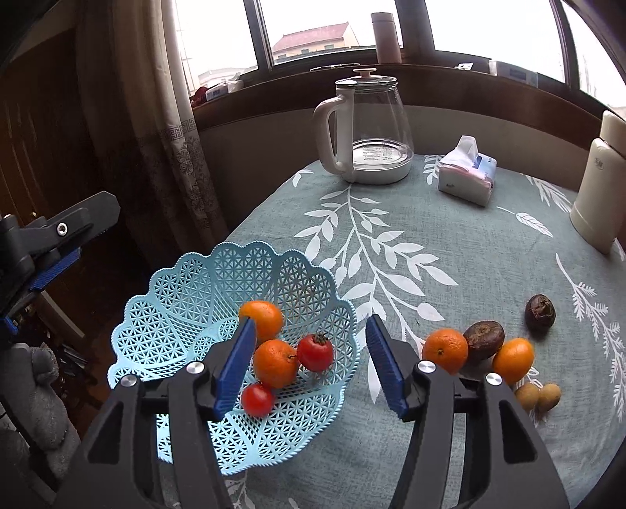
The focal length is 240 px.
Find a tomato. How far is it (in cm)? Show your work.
Location: (316, 356)
Opposite edges: (296, 352), (333, 352)
Span in the image = 333 − 296 = 37 px
True span ≈ 2.7 cm
Depth = focal length × true span ÷ span in the image = 240 × 2.7 ÷ 37 = 17.5 cm
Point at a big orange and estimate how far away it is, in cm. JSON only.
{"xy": [268, 318], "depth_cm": 20.6}
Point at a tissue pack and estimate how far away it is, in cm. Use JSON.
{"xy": [466, 172], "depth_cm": 30.8}
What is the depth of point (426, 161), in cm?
44.2
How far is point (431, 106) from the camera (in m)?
0.472
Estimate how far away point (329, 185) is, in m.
0.423
